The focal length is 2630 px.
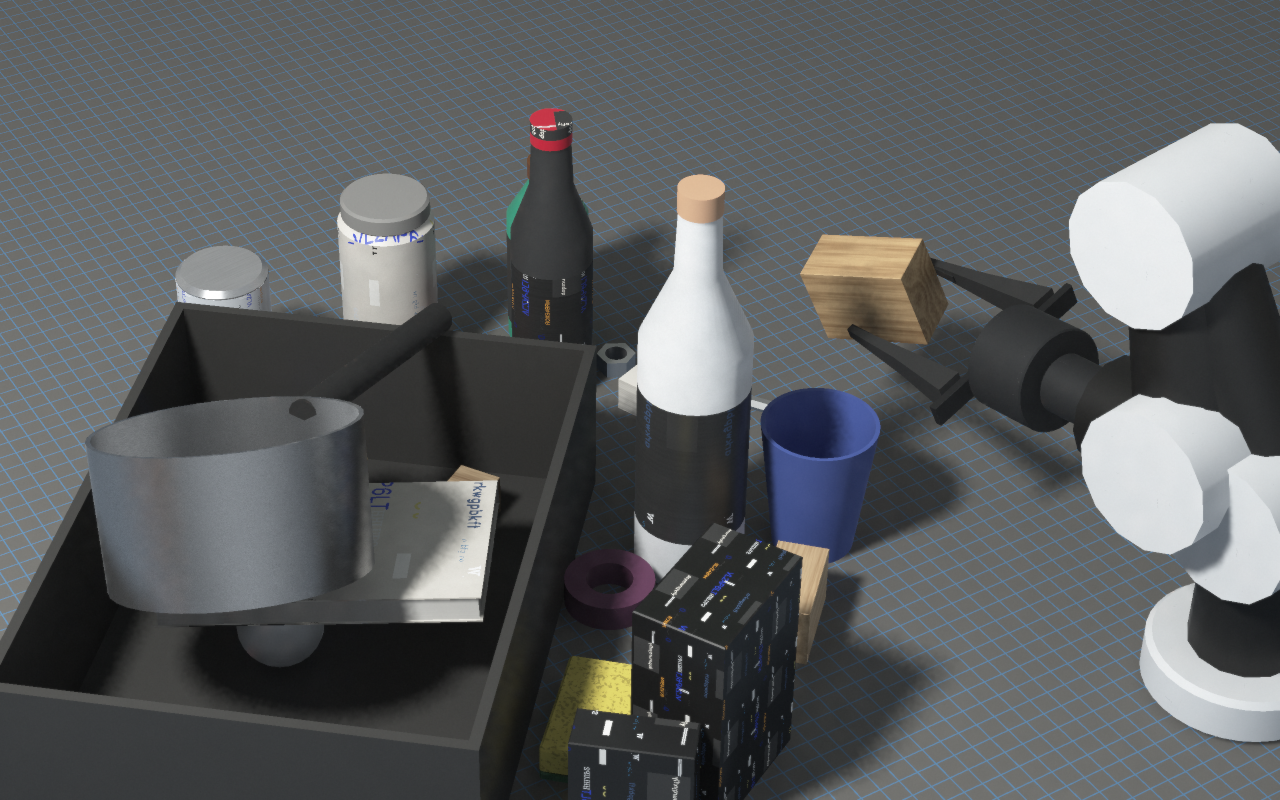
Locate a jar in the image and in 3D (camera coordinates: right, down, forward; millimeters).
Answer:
(386, 249), at (-182, -108, 1891)

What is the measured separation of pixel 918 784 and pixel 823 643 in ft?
0.460

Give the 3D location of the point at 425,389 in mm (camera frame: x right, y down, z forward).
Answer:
(-151, -7, 1857)

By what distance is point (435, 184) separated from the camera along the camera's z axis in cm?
220.4

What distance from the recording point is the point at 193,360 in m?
1.875

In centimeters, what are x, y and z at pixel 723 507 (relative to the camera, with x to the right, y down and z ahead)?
(5.6, 7.2, 176.4)

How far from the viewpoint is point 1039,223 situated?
7.122ft

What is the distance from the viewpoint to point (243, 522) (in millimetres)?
1543

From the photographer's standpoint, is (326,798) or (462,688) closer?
(326,798)

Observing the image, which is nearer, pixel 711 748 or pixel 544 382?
pixel 711 748

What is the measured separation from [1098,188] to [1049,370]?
17.3cm

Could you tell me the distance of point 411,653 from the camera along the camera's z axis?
5.710 ft

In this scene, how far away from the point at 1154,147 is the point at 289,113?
0.749 metres

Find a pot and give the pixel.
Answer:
(245,499)

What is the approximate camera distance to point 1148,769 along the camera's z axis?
1669 mm

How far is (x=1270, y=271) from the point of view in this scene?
83.46 inches

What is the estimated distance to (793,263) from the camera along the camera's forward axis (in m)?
2.118

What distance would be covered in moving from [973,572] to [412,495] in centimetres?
39.1

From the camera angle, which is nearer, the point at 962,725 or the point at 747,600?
the point at 747,600
